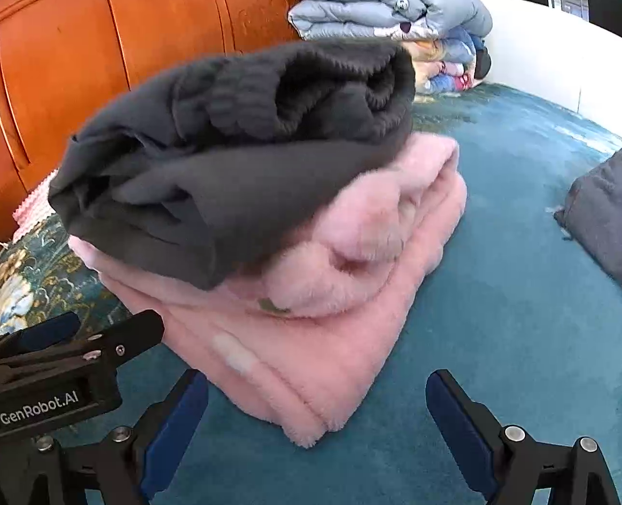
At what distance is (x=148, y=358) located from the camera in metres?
0.151

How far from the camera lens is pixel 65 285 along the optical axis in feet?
0.735

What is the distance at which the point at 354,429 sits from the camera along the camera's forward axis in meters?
0.110

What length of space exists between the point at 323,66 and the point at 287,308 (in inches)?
3.76

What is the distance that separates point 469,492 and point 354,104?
16.5 centimetres

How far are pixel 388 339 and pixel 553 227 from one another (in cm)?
22.3

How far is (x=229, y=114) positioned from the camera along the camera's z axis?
90mm

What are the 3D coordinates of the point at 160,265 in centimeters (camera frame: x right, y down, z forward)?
(-6.3, 0.4, 11.4)

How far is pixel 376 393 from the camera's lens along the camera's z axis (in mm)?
122

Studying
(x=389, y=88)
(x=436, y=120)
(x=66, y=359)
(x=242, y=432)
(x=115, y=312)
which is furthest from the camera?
(x=436, y=120)

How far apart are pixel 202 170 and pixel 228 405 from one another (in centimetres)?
10.6

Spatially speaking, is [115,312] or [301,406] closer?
[301,406]

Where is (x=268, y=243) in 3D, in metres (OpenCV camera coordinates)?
(-0.013, -0.003, 0.092)

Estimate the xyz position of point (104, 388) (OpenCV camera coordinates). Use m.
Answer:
(-0.077, 0.047, 0.081)

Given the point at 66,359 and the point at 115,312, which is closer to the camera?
the point at 66,359

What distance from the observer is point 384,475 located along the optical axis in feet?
0.298

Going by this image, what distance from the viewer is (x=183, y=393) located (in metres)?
0.083

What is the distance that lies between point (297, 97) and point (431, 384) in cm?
12.2

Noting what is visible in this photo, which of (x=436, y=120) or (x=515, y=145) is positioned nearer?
(x=515, y=145)

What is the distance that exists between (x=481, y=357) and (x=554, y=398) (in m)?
0.050

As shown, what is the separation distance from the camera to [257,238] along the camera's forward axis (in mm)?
87

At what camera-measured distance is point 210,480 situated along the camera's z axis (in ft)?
0.309

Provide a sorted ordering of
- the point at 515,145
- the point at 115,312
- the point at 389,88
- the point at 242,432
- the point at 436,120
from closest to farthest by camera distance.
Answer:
the point at 242,432 < the point at 389,88 < the point at 115,312 < the point at 515,145 < the point at 436,120
